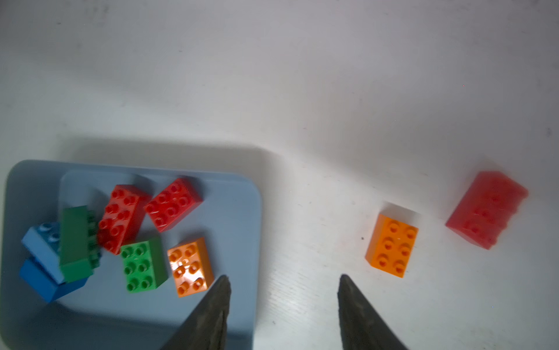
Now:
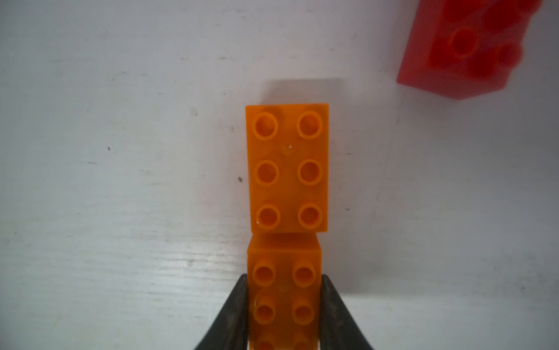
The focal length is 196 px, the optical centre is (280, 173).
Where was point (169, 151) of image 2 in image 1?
[336, 214]
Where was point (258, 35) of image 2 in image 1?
[391, 185]
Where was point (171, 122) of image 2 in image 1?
[342, 203]
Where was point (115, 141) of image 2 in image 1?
[316, 201]
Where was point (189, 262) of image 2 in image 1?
[324, 266]
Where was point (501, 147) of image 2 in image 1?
[486, 272]
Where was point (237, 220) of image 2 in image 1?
[354, 255]
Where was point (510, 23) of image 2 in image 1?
[495, 226]
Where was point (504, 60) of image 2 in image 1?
[490, 239]
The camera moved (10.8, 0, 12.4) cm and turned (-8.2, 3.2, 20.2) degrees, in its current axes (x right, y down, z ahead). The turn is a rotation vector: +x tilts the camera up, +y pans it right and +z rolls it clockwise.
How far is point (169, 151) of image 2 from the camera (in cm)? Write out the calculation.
In image 1: (336, 214)
Lens distortion: small
Corrected for the turn = (336, 214) rotated by (8.2, -3.2, -20.2) degrees = (329, 166)
Parallax in x = 329 - 169 = 160 px
Pixels from centre = 329 - 280 = 49 px
Depth = (focal length * move right - pixels from centre * move ahead) / parallax = (196 * 10.8 - 49 * 12.4) / 160 = (2116.8 - 607.6) / 160 = 1509.2 / 160 = 9.4 cm
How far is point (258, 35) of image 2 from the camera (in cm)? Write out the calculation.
In image 1: (391, 185)
Lens distortion: small, but non-square pixels can throw off triangulation
Depth by eye ≈ 8.6 cm
